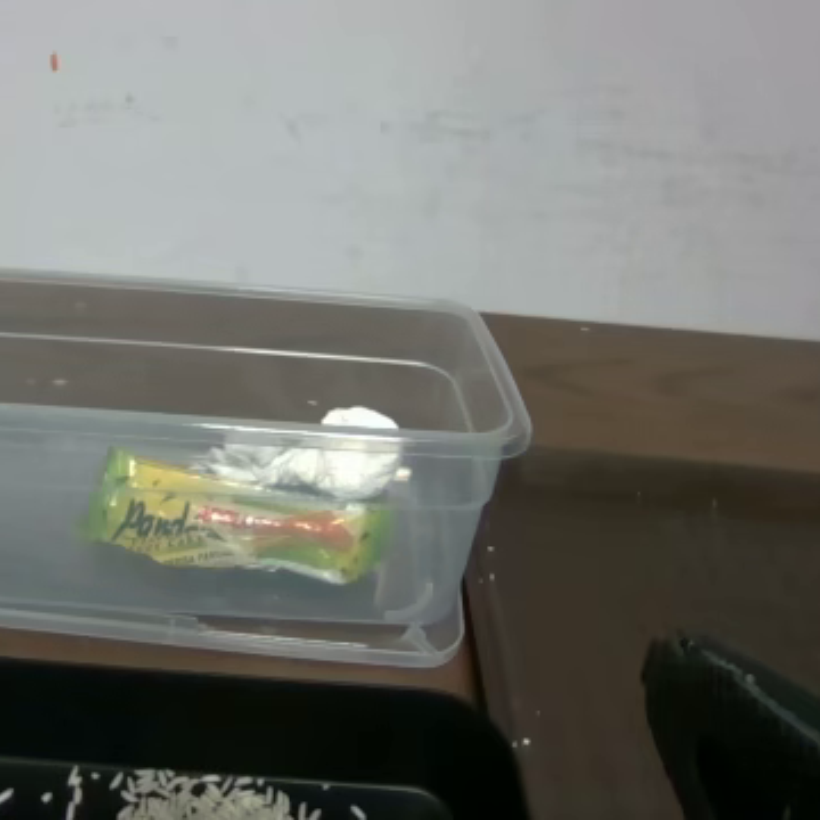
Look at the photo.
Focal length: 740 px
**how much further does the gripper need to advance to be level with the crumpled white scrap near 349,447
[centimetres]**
Approximately 15.1 centimetres

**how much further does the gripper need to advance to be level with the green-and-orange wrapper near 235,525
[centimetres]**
Approximately 16.1 centimetres

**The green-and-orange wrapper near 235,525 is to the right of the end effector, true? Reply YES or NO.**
NO

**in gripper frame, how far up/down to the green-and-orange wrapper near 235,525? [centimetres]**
9.0 centimetres down

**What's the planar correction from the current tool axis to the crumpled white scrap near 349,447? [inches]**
0.5 inches right, 2.0 inches down

